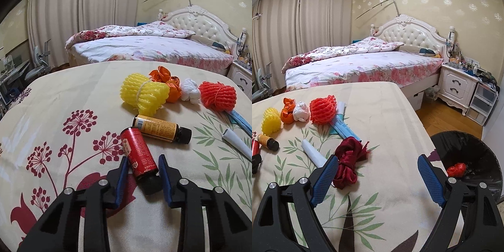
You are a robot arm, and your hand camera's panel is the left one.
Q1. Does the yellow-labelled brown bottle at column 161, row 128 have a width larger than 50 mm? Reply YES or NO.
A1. NO.

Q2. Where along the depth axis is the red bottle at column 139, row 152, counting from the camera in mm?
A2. 112

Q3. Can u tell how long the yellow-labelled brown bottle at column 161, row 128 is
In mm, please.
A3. 72

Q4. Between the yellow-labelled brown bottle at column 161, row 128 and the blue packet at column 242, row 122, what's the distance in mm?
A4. 174

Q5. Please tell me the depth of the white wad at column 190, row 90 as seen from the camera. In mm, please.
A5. 178

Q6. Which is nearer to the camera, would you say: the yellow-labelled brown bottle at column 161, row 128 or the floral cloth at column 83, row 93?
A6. yellow-labelled brown bottle

